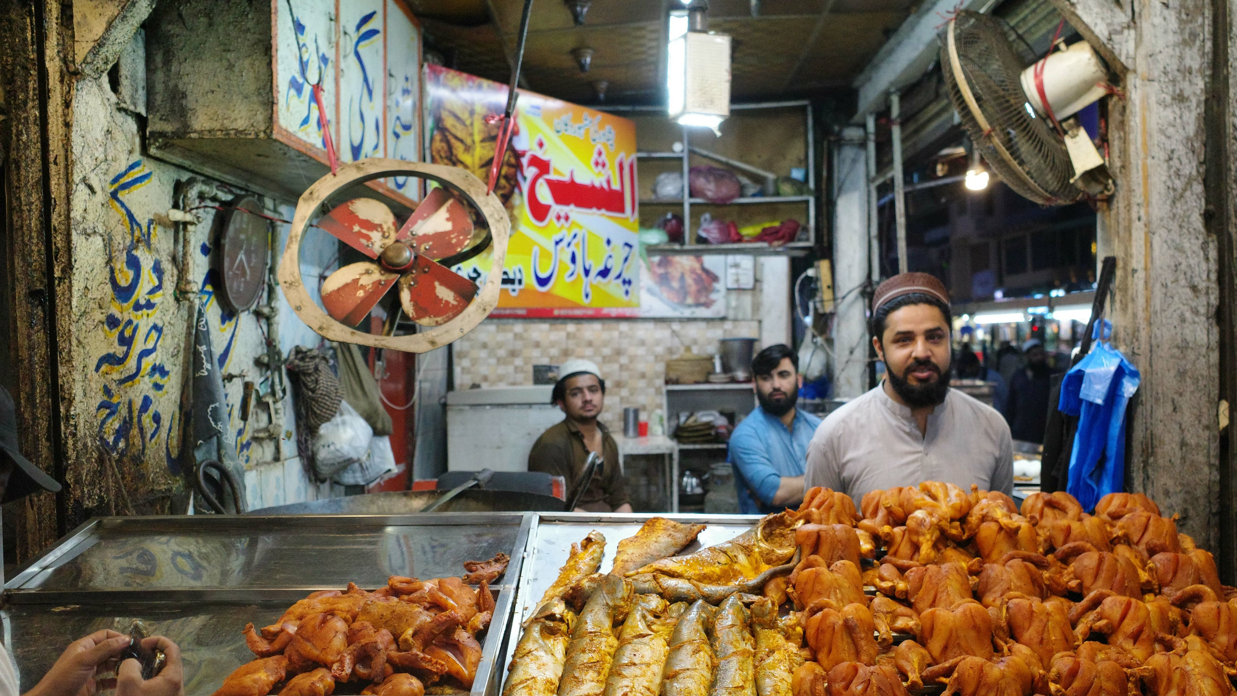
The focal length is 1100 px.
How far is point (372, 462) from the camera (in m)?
3.38
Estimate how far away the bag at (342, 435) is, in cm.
338.0
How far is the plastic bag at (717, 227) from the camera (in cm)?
506.0
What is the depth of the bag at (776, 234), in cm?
506.0
